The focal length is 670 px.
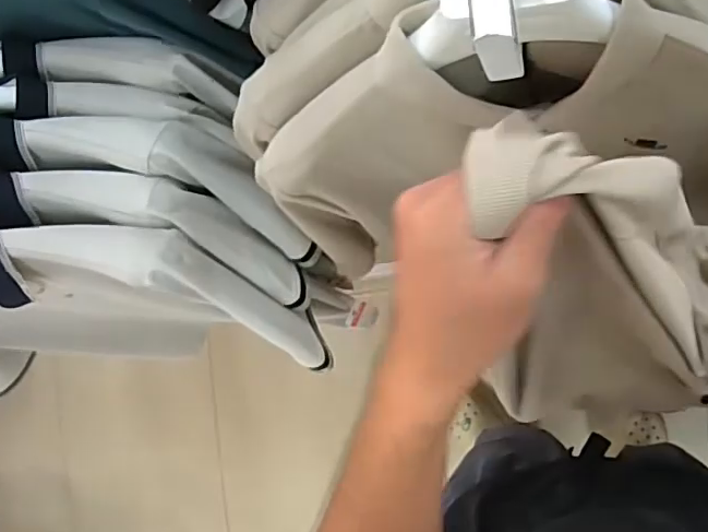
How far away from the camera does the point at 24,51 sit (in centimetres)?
57.5

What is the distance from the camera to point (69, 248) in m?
0.562

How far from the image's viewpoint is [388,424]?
1.052 feet

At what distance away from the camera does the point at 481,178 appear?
272mm

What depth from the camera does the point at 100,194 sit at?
22.62 inches

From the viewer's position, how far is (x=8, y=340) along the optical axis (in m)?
0.730

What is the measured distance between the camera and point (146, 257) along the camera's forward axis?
22.21 inches

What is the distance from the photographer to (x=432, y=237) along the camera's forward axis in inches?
11.02

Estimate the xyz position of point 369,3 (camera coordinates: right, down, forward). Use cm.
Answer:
(0.6, -18.5, 44.6)

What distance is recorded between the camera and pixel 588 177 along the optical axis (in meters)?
0.267
